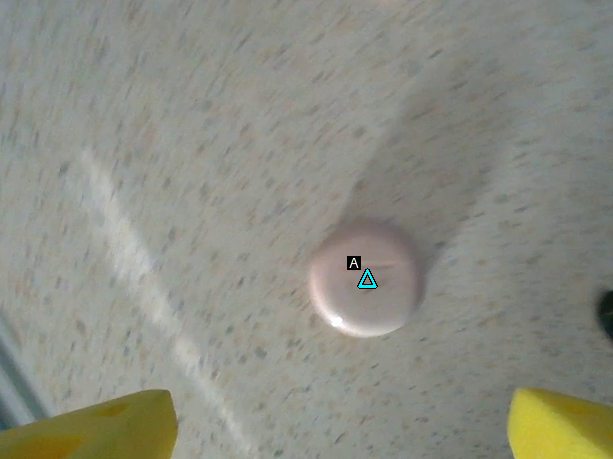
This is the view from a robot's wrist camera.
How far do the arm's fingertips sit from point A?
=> approximately 0.096 m
